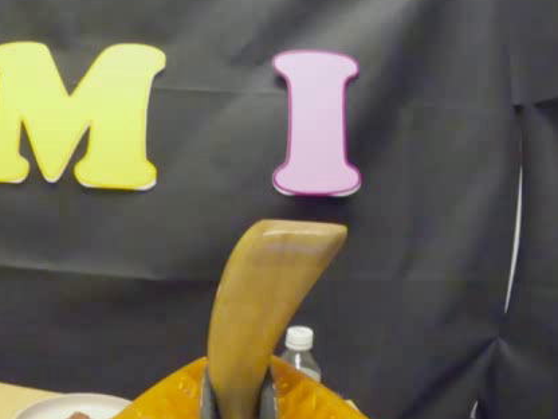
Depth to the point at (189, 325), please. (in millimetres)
747 millimetres
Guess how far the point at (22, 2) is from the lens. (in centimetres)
64.8 centimetres
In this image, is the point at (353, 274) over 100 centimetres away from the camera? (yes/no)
No
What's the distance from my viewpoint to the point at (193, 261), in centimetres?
74.5 centimetres
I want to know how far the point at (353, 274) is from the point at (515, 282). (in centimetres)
37.7 centimetres
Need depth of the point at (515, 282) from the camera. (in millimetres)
818 millimetres
